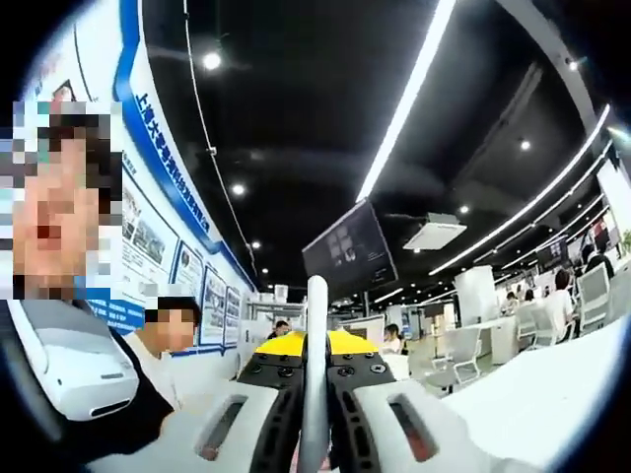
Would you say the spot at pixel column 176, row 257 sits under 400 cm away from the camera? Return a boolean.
True
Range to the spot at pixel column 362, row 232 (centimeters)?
Around 82.8 cm.
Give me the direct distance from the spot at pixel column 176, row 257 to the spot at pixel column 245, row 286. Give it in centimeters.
Around 314.2 cm.
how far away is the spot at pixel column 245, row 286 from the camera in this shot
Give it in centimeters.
Around 465.4 cm.
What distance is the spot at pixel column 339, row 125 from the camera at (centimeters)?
Around 187.0 cm.
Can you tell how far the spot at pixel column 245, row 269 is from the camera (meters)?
Around 4.575 m.
